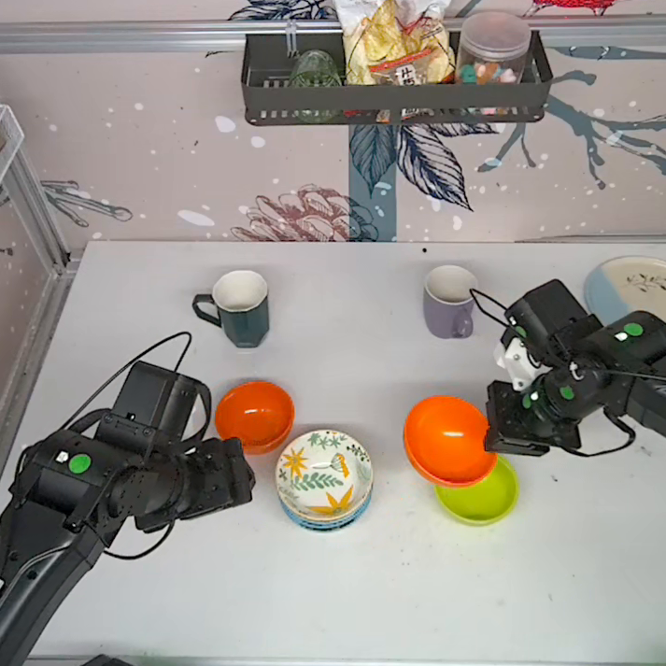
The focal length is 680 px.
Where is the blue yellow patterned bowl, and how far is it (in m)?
(346, 522), 0.843 m
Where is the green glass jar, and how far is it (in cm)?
(313, 70), 94.6 cm
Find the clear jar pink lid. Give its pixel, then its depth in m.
(495, 46), 0.829 m
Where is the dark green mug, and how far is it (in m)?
(239, 300), 1.067 m
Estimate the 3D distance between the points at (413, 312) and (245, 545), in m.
0.480
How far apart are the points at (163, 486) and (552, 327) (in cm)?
38.1
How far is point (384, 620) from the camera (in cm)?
84.8
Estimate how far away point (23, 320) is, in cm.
118.5
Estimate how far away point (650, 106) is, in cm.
109.8
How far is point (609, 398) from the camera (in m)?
0.581
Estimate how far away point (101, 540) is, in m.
0.498
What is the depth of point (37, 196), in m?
1.176
